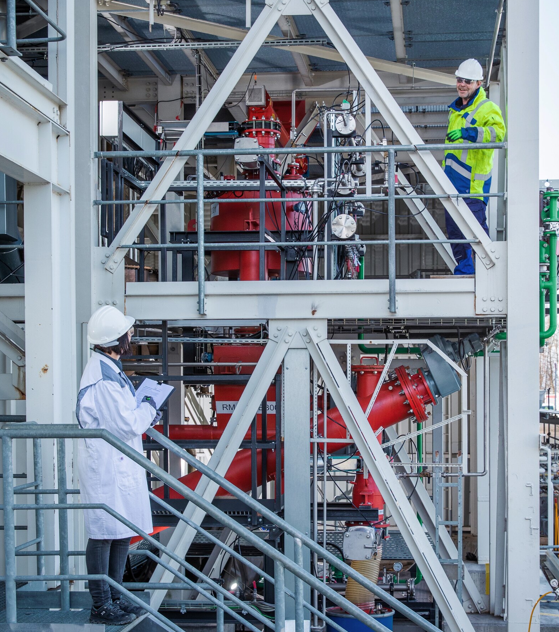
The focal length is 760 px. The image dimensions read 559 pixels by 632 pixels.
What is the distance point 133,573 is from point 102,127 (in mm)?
5060

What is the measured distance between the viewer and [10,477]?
3.93 metres

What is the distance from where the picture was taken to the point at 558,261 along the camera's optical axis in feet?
29.8

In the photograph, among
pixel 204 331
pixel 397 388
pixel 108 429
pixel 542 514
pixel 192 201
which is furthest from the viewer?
pixel 542 514

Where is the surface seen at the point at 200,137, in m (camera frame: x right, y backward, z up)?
(-0.67, -6.48, 1.52)

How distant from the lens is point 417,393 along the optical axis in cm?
726

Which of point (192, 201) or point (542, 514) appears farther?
point (542, 514)

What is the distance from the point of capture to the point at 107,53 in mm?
9283

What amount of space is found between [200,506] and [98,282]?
10.7ft

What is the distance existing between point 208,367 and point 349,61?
473cm

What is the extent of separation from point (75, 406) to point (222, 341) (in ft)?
6.46

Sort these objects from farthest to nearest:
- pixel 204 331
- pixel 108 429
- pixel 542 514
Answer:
pixel 542 514 > pixel 204 331 > pixel 108 429

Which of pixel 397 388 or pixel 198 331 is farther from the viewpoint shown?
pixel 198 331

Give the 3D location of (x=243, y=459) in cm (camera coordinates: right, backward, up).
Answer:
(-35, -736, -138)

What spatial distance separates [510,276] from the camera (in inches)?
244

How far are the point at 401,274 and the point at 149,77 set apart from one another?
5910 millimetres

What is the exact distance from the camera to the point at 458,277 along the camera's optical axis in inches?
250

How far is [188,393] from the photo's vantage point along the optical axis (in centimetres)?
1220

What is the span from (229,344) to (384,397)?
1.82 m

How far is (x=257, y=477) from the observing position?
735 centimetres

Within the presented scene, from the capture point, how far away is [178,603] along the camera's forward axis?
23.0 feet

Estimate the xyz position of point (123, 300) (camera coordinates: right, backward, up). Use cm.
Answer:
(-134, -658, 14)

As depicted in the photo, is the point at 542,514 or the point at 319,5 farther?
the point at 542,514
